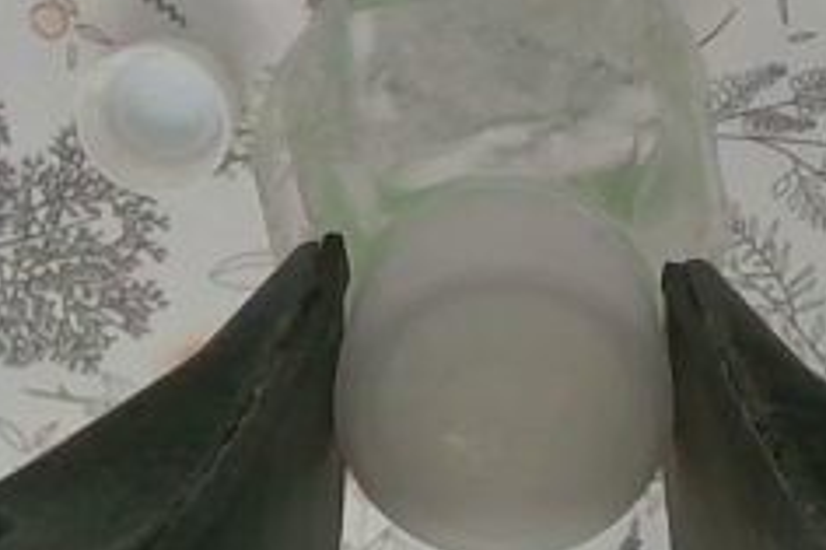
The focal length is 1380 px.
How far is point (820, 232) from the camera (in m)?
0.294
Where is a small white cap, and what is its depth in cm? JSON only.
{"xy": [152, 110], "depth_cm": 28.5}
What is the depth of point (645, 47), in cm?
17.4
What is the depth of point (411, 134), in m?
0.165
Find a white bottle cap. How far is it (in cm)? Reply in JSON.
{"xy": [502, 387], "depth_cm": 12.6}
